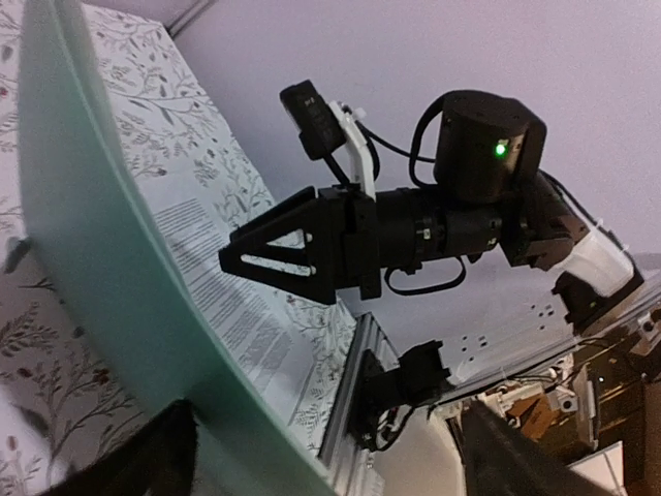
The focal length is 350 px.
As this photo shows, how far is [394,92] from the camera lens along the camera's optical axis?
22.72 inches

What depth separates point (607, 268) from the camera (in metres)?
0.314

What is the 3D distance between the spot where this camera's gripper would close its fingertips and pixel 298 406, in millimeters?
337

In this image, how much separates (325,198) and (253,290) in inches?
10.04

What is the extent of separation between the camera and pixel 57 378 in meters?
0.181

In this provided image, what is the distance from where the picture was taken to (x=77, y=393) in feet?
0.622

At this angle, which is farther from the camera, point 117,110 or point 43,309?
point 117,110

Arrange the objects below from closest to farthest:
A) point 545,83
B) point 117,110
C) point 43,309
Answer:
point 43,309, point 117,110, point 545,83

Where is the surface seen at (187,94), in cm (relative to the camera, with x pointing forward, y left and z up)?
(51.7, 23.2, 24.4)

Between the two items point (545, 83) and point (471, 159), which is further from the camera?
point (545, 83)

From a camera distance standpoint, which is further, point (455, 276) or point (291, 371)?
point (455, 276)

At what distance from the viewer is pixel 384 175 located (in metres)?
0.630

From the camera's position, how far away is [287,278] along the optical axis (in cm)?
22.5

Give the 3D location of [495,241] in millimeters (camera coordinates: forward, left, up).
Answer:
(254, -131, 1)

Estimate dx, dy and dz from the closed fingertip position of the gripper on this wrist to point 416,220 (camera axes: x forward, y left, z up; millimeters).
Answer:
(145, -61, 68)

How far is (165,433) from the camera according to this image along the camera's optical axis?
0.074 metres

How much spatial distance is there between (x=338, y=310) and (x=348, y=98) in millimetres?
380

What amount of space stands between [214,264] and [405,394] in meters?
0.339

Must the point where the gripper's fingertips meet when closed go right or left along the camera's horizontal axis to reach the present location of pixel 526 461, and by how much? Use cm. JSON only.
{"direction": "right", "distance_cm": 4.3}

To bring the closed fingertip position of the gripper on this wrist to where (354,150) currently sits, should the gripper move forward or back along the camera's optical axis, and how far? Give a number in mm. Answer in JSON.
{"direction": "forward", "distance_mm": 132}

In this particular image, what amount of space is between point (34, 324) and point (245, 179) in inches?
16.32

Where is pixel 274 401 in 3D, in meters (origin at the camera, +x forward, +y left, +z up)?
(0.363, 0.059, -0.178)

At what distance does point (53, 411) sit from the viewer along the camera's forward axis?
0.166 metres

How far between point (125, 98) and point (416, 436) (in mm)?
776

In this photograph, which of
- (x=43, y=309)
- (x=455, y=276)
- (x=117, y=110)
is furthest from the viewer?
(x=455, y=276)

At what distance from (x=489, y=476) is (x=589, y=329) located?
0.436 metres

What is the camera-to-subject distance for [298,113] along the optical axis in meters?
0.218
